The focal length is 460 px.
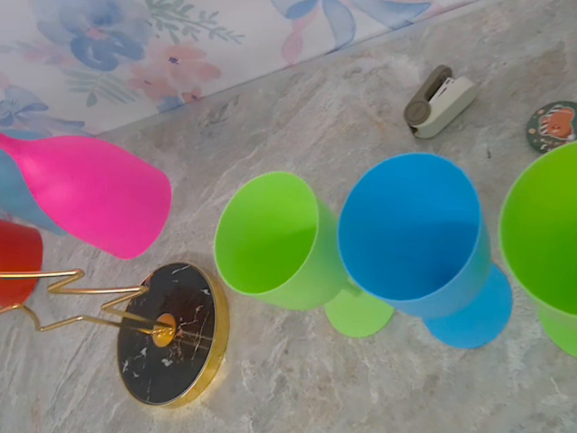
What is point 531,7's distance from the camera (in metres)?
0.452

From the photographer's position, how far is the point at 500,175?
1.342 feet

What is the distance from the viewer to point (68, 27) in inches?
23.71

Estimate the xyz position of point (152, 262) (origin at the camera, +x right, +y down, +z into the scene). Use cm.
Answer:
(-17.8, 5.7, 60.6)

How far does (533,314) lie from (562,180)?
0.497ft

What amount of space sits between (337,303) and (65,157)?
0.262 meters

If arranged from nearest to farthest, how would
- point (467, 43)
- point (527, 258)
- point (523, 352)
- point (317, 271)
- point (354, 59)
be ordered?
point (527, 258)
point (317, 271)
point (523, 352)
point (467, 43)
point (354, 59)

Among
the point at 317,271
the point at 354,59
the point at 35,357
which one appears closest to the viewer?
the point at 317,271

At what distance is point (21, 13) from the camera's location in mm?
588

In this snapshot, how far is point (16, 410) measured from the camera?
2.117ft

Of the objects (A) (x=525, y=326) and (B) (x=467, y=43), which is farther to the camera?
(B) (x=467, y=43)

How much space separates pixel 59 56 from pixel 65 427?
46.4 centimetres

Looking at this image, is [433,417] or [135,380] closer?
[433,417]

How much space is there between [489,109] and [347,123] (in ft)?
0.487

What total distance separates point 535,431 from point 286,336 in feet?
0.755

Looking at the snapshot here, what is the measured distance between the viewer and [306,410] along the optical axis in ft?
1.400

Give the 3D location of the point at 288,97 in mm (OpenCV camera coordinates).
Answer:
(-1, -137, 582)

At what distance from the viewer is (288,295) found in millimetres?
302

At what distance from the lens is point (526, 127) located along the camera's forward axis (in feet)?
1.334

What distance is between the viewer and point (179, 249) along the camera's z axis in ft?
1.929

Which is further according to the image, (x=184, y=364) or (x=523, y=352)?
(x=184, y=364)

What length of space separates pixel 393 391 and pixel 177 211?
35.6cm

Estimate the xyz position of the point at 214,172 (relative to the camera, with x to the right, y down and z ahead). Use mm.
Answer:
(-97, -52, 603)
